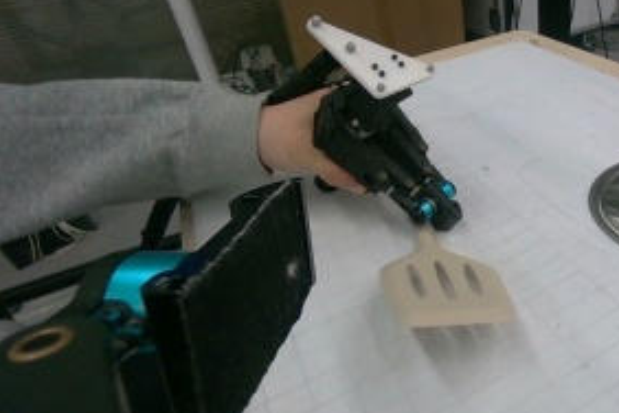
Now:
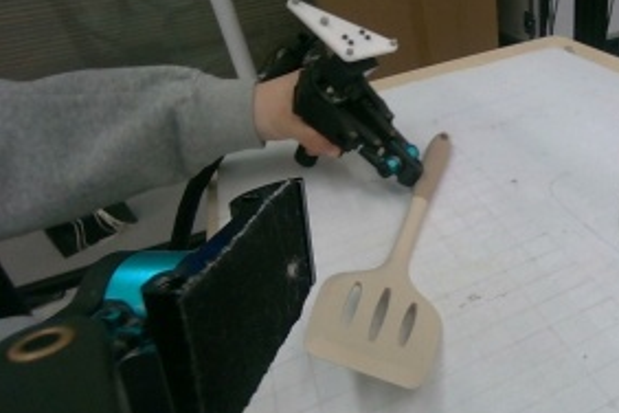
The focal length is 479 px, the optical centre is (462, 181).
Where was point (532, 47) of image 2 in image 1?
[499, 41]
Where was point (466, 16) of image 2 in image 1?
[432, 13]
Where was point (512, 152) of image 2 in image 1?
[483, 141]
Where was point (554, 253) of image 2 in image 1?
[526, 233]
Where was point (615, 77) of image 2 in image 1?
[579, 68]
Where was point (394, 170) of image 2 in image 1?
moved
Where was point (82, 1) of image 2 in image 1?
[26, 0]
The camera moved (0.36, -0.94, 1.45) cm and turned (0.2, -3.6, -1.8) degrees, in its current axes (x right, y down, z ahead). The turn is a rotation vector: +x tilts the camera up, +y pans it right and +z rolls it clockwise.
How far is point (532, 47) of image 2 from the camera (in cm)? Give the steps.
In image 1: (499, 41)
Lens distortion: small
Without the rotation = (499, 41) rotated by (-0.2, 3.6, 1.8) degrees = (534, 44)
Parallax in y = 44 - 47 = -3 px, too small to triangulate
Estimated depth ≈ 76.5 cm
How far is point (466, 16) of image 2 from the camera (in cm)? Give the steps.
In image 1: (432, 13)
Lens distortion: small
Without the rotation = (432, 13) rotated by (-0.2, 3.6, 1.8) degrees = (467, 15)
Parallax in x = 467 - 466 = 1 px, too small to triangulate
Estimated depth ≈ 213.5 cm
